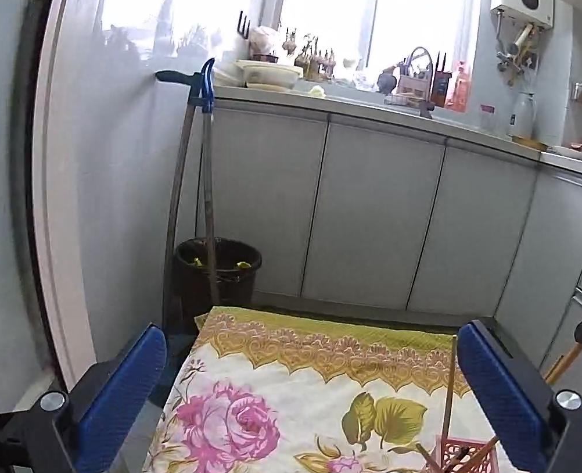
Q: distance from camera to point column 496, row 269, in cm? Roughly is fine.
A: 123 cm
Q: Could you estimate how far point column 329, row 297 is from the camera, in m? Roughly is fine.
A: 1.30 m
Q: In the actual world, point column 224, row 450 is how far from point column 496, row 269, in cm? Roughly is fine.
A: 122 cm
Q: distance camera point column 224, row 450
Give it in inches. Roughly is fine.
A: 16 in
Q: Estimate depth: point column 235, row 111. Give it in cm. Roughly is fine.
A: 110 cm
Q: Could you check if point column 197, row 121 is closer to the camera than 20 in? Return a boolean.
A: False
